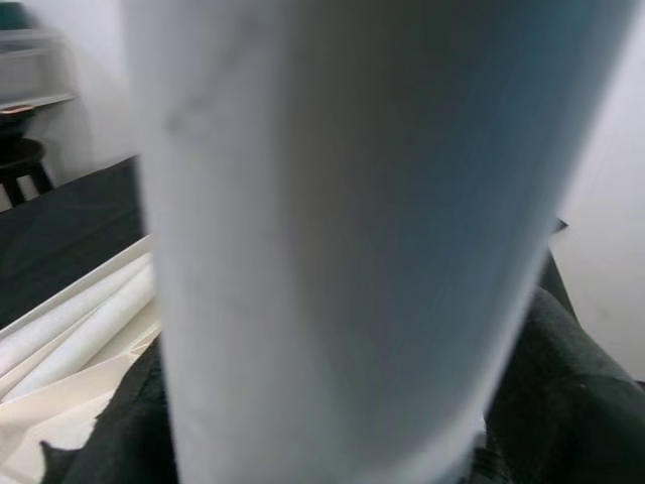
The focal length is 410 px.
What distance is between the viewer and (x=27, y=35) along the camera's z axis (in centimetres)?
81.8

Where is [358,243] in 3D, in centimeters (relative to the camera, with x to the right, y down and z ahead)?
(0.4, 0.0, 4.9)

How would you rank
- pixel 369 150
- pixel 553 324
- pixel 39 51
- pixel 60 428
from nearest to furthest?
pixel 369 150 → pixel 553 324 → pixel 60 428 → pixel 39 51

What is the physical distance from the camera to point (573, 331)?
66 mm

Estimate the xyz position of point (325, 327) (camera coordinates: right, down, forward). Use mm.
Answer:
(0, 11, 52)

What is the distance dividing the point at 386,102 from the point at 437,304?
0.087ft

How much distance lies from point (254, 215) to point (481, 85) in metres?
0.031

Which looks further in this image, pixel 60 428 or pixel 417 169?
pixel 60 428

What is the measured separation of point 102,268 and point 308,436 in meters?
0.368

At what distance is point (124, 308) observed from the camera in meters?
0.346

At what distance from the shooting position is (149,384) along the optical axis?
0.236 ft

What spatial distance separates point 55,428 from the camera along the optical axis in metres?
0.273

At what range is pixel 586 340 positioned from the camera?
0.064m

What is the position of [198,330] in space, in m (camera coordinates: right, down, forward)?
(-0.020, 0.013, 0.063)

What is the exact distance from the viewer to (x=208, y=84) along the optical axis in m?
0.081

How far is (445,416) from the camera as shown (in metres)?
0.063

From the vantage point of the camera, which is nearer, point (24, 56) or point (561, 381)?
point (561, 381)

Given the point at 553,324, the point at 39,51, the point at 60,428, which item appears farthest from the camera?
the point at 39,51

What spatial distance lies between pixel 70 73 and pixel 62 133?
14.3cm

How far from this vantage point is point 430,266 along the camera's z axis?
51 millimetres

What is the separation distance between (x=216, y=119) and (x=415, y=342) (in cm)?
4.2
